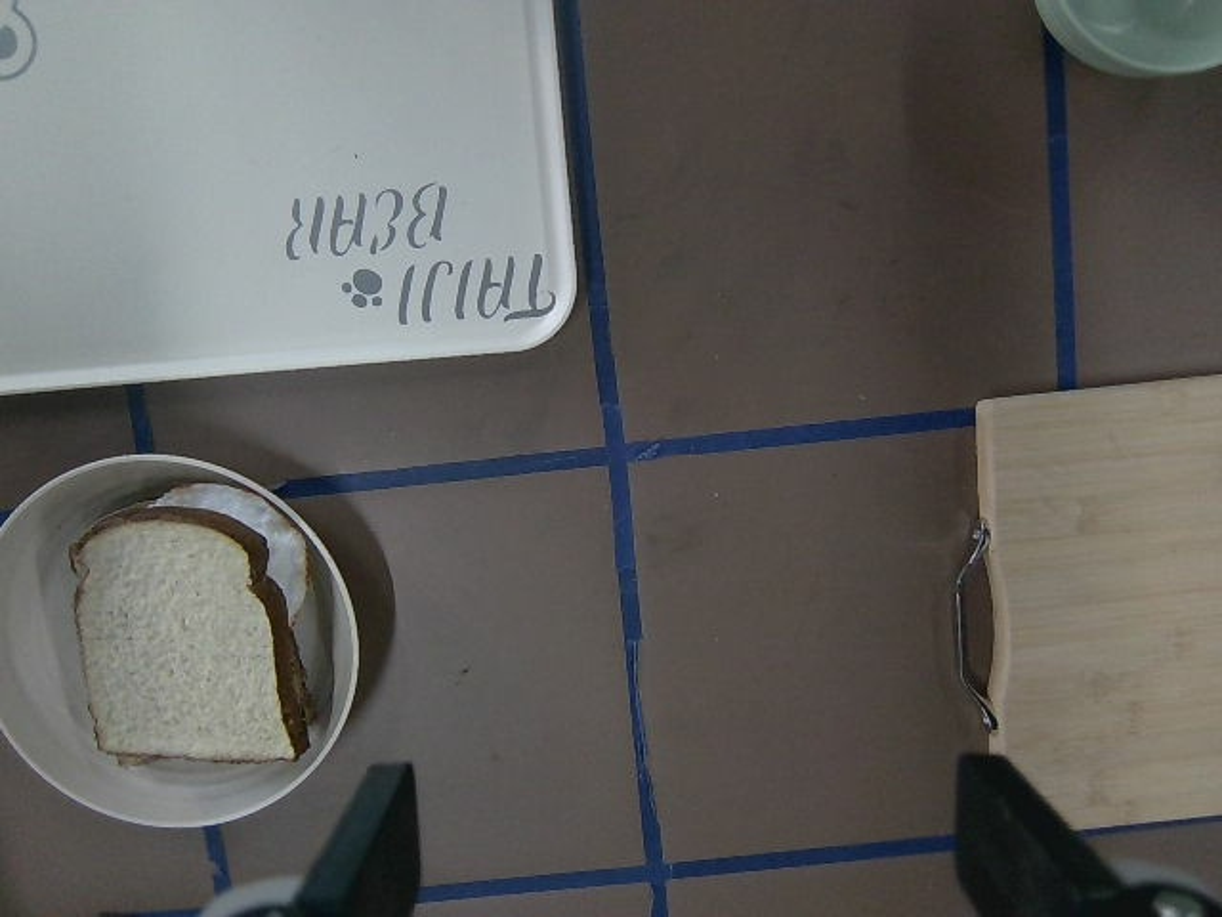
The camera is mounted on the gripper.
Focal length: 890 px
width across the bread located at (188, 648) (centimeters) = 10.6
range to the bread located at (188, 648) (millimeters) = 437
